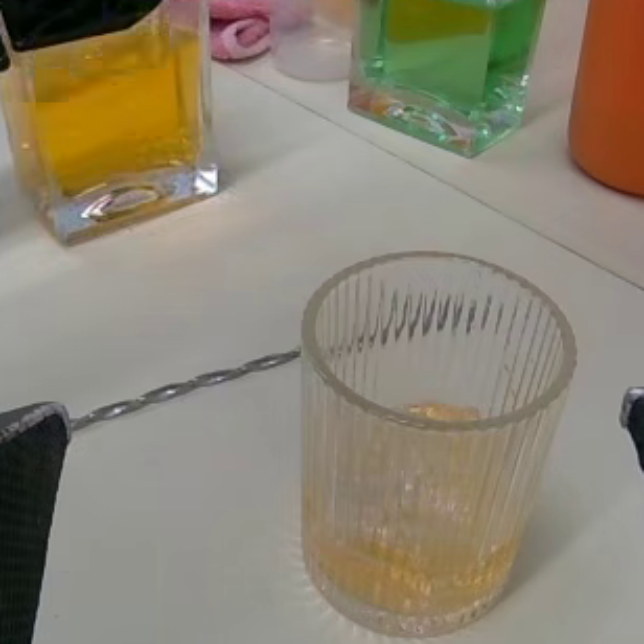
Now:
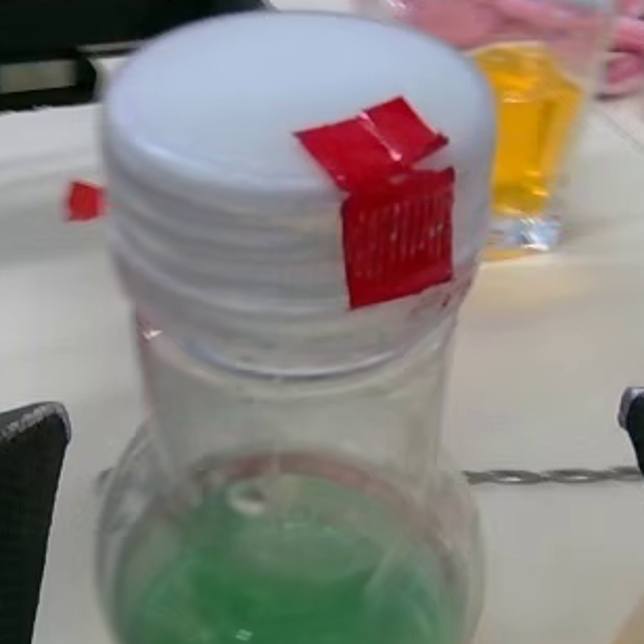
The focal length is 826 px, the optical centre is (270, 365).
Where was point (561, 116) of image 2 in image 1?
[188, 73]
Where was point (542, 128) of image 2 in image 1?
[175, 85]
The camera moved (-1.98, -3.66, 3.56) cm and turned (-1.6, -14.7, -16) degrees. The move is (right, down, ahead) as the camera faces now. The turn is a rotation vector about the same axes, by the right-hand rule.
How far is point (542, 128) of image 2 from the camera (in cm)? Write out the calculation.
Same point in image 1: (175, 85)
Lens distortion: small
With the camera's turn undone = (175, 85) rotated by (1.6, 14.7, 16) degrees = (472, 69)
Parallax in x = 472 - 542 = -70 px
Pixels from centre = 472 - 270 = 202 px
Depth = (focal length * move right - pixels from centre * move ahead) / parallax = (826 * (-1.98) - 202 * 3.56) / (-70) = (-1635.48 - 719.12) / (-70) = -2354.6 / (-70) = 33.6 cm
